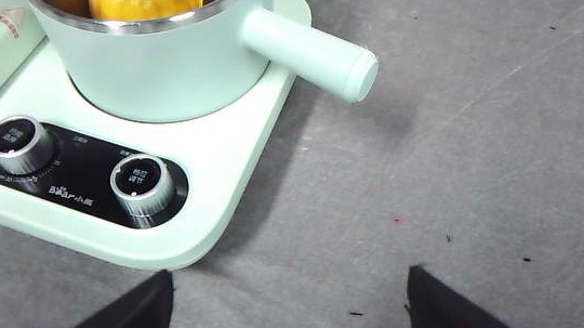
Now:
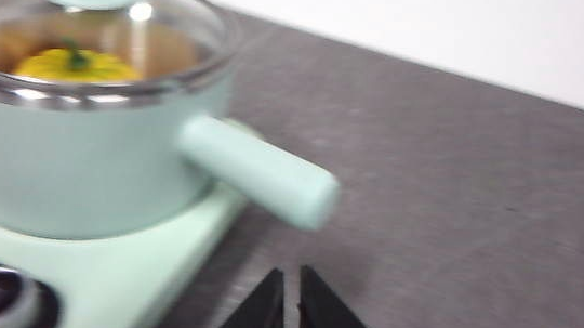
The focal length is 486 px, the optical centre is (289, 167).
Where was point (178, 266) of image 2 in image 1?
[259, 134]
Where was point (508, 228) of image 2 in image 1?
[548, 48]
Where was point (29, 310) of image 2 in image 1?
[166, 180]
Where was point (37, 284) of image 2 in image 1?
[163, 161]
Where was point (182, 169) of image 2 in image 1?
[247, 54]
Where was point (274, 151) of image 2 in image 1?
[322, 36]
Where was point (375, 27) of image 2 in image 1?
out of view
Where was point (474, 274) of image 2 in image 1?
[509, 98]
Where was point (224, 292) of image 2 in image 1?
[296, 143]
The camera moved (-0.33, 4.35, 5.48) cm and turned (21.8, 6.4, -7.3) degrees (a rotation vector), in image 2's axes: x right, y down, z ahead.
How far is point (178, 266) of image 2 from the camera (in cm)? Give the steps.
In image 1: (259, 134)
Lens distortion: small
With the camera's turn undone = (259, 134) rotated by (-21.8, -6.4, 7.3) degrees = (193, 317)
Shift in y = 317 − 266 = 51 px
Pixels from centre = 317 − 167 = 150 px
Depth = (focal length × move down − pixels from centre × move ahead) ÷ shift = (486 × 4.35 − 150 × 5.48) ÷ 51 = (2114.1 − 822) ÷ 51 = 1292.1 ÷ 51 = 25.3 cm
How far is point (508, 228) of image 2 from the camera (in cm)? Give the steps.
In image 1: (548, 48)
Lens distortion: small
With the camera's turn undone = (548, 48) rotated by (-21.8, -6.4, 7.3) degrees = (481, 265)
Shift in y = 265 − 228 = 37 px
Pixels from centre = 265 − 167 = 98 px
Depth = (focal length × move down − pixels from centre × move ahead) ÷ shift = (486 × 4.35 − 98 × 5.48) ÷ 37 = (2114.1 − 537.04) ÷ 37 = 1577.06 ÷ 37 = 42.6 cm
